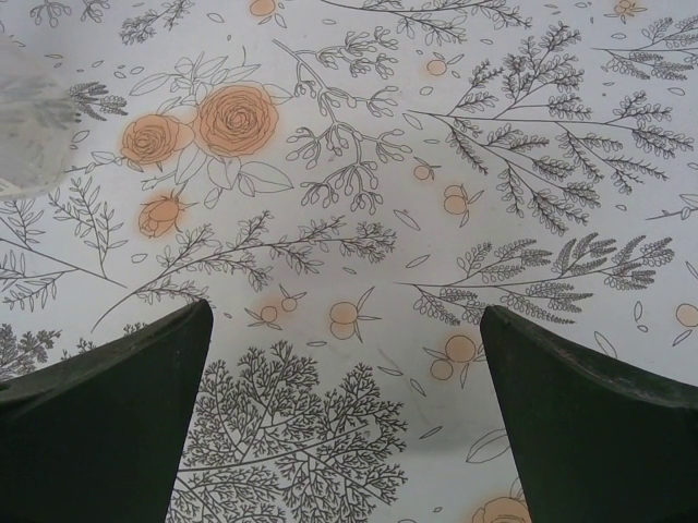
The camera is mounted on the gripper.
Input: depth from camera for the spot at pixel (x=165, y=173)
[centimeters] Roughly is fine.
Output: About 19 cm.
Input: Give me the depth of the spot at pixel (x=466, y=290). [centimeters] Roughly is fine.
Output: Roughly 17 cm from the viewpoint.
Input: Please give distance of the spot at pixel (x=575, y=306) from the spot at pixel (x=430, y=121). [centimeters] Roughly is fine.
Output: About 10 cm.
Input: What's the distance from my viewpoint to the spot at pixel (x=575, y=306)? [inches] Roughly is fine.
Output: The spot at pixel (x=575, y=306) sits about 7 in away.
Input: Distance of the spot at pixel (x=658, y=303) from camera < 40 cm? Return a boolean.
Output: true
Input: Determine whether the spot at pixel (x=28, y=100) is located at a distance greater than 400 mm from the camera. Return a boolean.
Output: false
